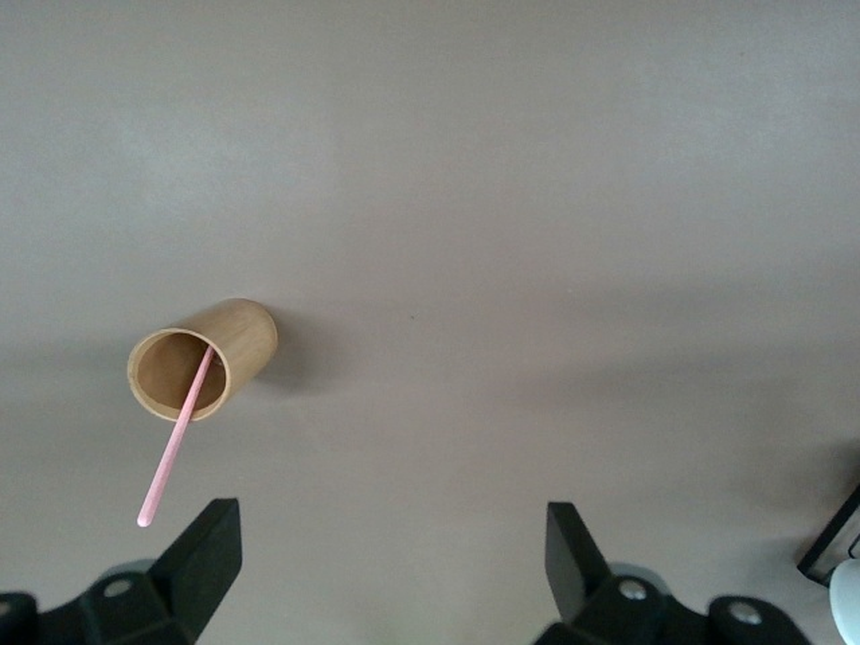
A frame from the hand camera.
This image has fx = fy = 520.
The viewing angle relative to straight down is 13°.
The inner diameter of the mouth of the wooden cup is 7.4 centimeters.
